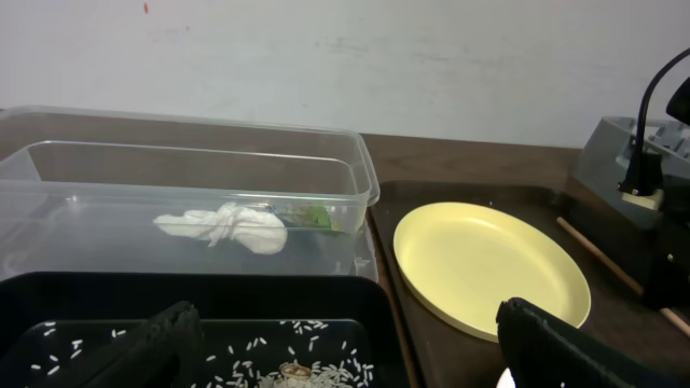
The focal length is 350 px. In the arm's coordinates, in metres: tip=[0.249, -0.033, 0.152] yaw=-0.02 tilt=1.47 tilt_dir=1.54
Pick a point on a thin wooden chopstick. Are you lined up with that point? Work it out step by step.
Thin wooden chopstick: pixel (599, 254)
Spot straight below the gripper: below the image
Gap right in the image ≈ 0.314 m
Gap up in the image ≈ 0.239 m
Image right, in the arm's axes = (cos(yaw), sin(yaw)) = (cos(-0.02), sin(-0.02)) = (1.000, -0.020)
Image up, in the arm's axes = (-sin(yaw), cos(yaw)) = (0.020, 1.000)
Move = gap right × image right + gap up × image up = 0.314 × (1.000, -0.020) + 0.239 × (0.020, 1.000) = (0.319, 0.233) m
New position = tip + move = (0.249, -0.033) + (0.319, 0.233) = (0.568, 0.200) m
Length of the move = √(0.319² + 0.233²) = 0.395 m
Lined up (within 0.02 m)? 0.395 ≥ 0.02, so no
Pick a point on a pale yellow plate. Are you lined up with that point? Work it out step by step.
Pale yellow plate: pixel (478, 259)
Spot straight below the gripper: below the image
Gap right in the image ≈ 0.160 m
Gap up in the image ≈ 0.212 m
Image right, in the arm's axes = (cos(yaw), sin(yaw)) = (cos(-0.02), sin(-0.02)) = (1.000, -0.020)
Image up, in the arm's axes = (-sin(yaw), cos(yaw)) = (0.020, 1.000)
Move = gap right × image right + gap up × image up = 0.160 × (1.000, -0.020) + 0.212 × (0.020, 1.000) = (0.164, 0.209) m
New position = tip + move = (0.249, -0.033) + (0.164, 0.209) = (0.413, 0.176) m
Length of the move = √(0.164² + 0.209²) = 0.266 m
Lined up (within 0.02 m)? 0.266 ≥ 0.02, so no
